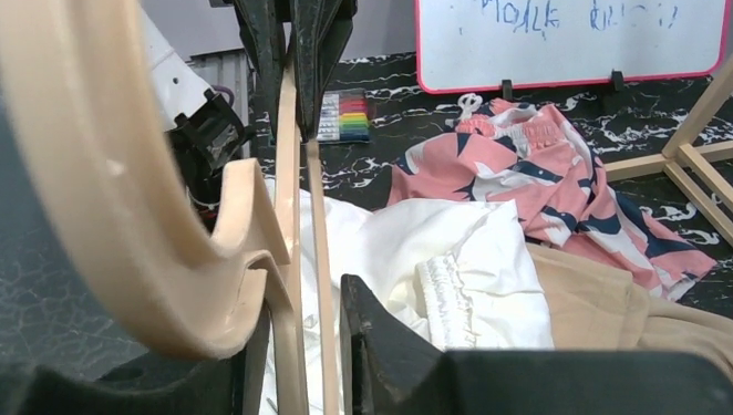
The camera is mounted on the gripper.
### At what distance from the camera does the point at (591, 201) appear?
571 mm

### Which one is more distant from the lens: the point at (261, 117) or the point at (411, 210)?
The point at (261, 117)

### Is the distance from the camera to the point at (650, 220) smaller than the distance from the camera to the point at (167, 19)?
Yes

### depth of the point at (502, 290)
449 mm

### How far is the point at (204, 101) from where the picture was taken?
512 mm

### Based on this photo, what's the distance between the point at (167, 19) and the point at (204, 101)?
349 mm

